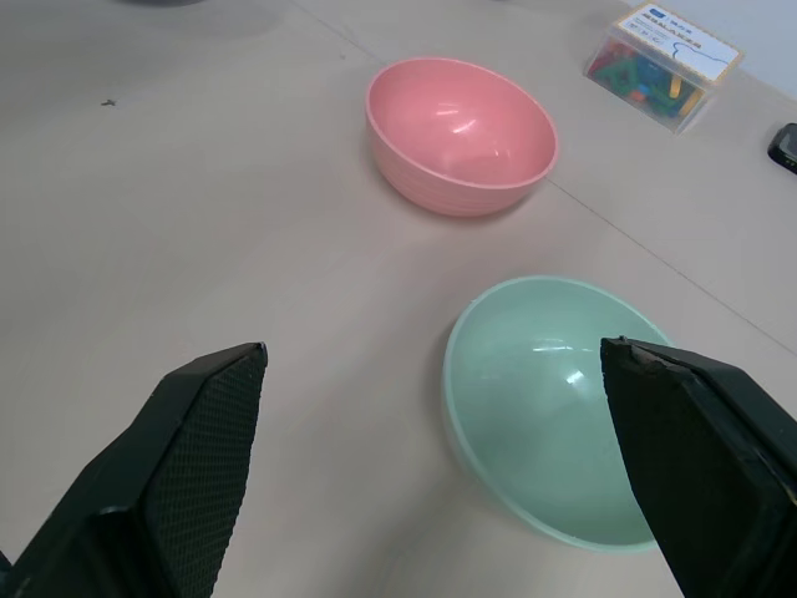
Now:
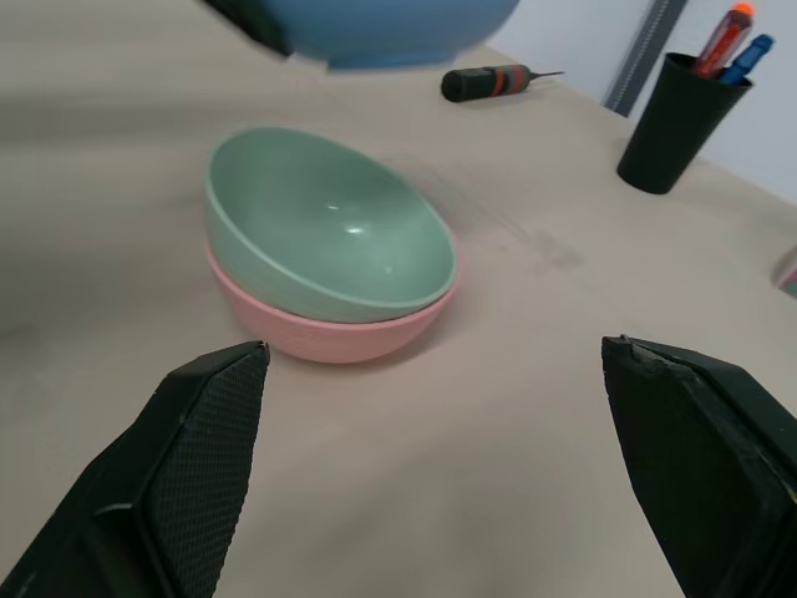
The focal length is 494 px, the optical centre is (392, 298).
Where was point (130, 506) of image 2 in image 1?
on the gripper
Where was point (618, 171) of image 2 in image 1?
out of view
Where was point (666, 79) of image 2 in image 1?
out of view
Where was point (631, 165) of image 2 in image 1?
out of view
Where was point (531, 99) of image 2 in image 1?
out of view
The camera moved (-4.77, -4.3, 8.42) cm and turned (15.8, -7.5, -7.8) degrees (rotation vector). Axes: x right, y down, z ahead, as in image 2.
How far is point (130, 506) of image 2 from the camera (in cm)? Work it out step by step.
In image 1: it moves with the camera, so can't triangulate
Estimated depth ~ 5.5 cm
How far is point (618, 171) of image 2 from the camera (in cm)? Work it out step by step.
In image 1: out of view, so can't triangulate
Estimated depth ~ 53.3 cm
